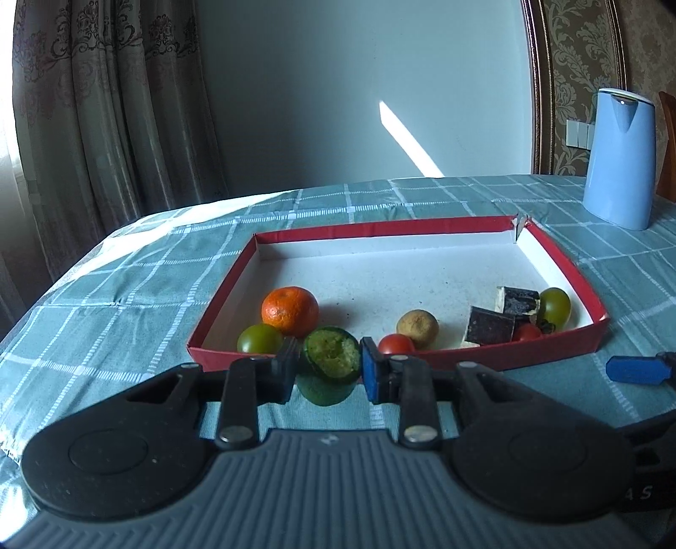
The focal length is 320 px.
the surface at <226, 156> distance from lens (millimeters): 1224
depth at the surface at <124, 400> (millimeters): 63
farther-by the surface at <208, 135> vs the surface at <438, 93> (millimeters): 254
